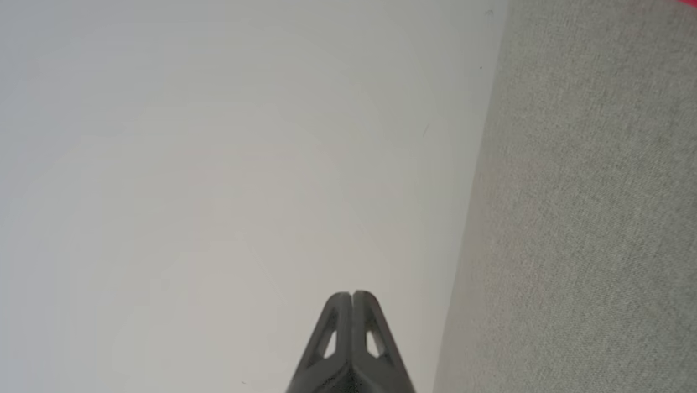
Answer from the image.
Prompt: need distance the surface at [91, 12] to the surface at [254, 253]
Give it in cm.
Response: Around 29.9 cm.

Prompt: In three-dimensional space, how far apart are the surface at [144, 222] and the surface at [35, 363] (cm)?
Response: Around 27.2 cm.

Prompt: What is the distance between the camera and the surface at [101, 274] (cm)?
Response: Around 50.0 cm.

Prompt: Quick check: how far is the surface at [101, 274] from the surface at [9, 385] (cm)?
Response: Around 24.0 cm.

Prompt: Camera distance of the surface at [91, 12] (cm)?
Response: Around 43.8 cm.

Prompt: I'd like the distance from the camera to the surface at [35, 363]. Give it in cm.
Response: Around 52.6 cm.

